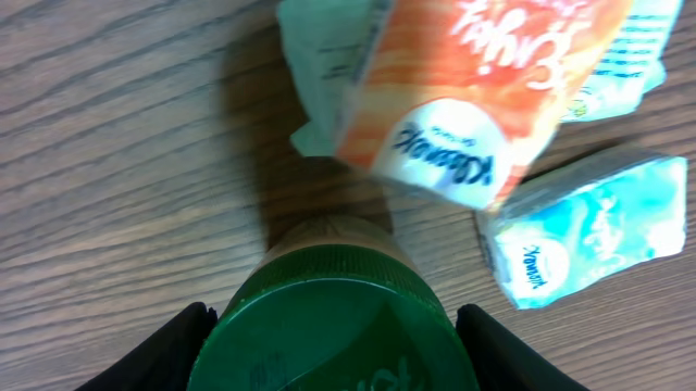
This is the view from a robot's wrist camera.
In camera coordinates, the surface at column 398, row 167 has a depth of 3.6 inches.
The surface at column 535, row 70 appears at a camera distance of 3.2 inches.
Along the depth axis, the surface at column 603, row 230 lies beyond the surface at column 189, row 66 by 0.8 inches.
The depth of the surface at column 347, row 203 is 6.1 inches.
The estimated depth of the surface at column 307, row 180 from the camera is 5.8 inches.
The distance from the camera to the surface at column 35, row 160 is 5.0 inches.
